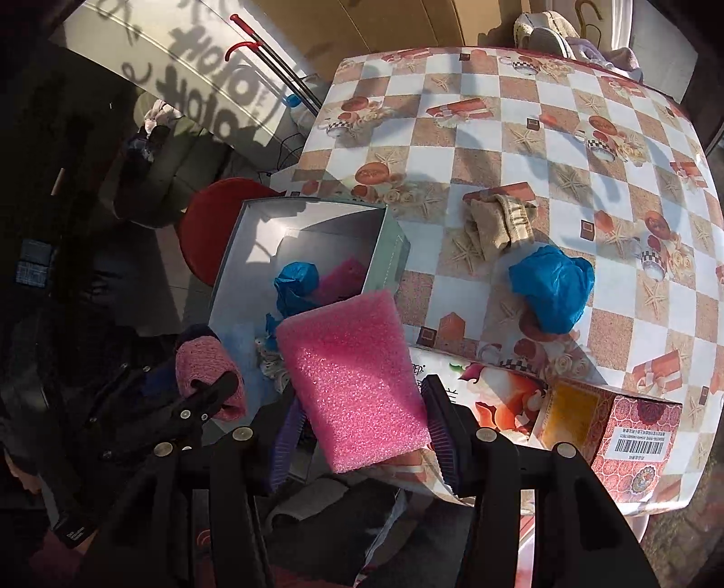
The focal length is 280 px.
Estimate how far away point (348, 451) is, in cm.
10.3
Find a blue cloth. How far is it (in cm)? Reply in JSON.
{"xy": [556, 282], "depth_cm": 21.8}
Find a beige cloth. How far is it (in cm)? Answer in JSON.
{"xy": [496, 219], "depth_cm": 26.1}
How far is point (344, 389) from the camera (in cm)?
10.1
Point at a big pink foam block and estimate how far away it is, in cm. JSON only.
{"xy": [345, 354], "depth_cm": 10.0}
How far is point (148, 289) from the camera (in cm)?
158.0
